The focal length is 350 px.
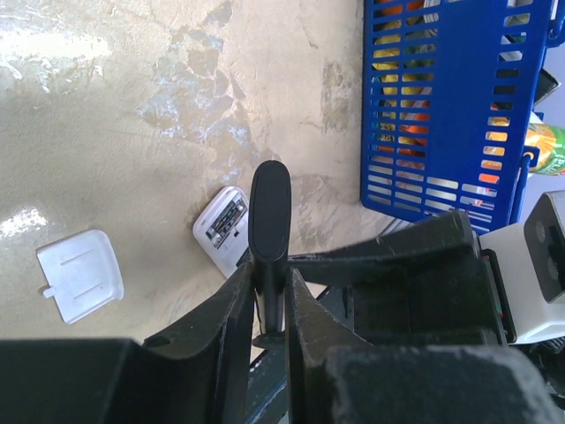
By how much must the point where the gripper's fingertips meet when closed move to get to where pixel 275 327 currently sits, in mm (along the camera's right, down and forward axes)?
(2, 36, 36)

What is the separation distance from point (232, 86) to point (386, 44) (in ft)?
0.82

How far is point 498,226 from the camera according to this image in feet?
1.32

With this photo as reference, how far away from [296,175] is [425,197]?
0.19 metres

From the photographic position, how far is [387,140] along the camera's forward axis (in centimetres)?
47.3

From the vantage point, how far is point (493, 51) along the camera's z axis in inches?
13.96

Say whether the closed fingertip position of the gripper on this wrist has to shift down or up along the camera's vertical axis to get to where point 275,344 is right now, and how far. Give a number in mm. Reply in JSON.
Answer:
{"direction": "down", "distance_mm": 50}

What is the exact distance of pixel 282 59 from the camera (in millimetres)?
319

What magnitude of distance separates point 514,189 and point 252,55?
31.3 cm

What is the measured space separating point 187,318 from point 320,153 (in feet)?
1.12

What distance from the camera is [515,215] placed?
15.20 inches

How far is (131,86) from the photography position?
0.676 feet

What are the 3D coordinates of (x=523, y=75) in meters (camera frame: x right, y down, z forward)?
(0.235, -0.139, 0.339)

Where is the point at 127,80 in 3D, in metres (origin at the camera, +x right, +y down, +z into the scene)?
(-0.096, -0.080, 0.204)

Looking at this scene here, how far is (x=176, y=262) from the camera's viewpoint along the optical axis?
25.9 centimetres

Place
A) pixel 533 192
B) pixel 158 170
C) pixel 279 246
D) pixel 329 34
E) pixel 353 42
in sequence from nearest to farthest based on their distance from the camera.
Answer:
pixel 279 246, pixel 158 170, pixel 329 34, pixel 353 42, pixel 533 192

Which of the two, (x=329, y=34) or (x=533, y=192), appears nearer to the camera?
(x=329, y=34)

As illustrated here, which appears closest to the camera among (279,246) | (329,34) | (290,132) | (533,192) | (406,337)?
(279,246)

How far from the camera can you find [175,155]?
0.792 feet

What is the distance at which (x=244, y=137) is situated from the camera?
0.29m

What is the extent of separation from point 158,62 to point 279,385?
367 millimetres

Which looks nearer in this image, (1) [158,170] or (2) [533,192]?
(1) [158,170]

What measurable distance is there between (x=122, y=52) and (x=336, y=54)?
0.27 meters

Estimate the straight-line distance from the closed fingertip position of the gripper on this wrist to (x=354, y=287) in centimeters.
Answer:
11.1

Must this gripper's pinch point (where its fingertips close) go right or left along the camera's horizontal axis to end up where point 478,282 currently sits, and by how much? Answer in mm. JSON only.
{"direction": "right", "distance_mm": 108}

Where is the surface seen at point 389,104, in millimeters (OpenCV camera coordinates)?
(138, -149, 466)

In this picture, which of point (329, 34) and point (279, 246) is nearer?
point (279, 246)
